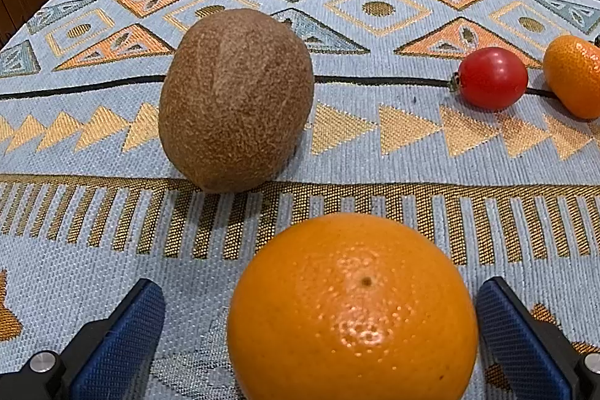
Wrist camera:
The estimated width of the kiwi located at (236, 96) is 4.5 centimetres.
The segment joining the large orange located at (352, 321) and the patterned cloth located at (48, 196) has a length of 13.8 centimetres.
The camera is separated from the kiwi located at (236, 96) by 10.0 centimetres.
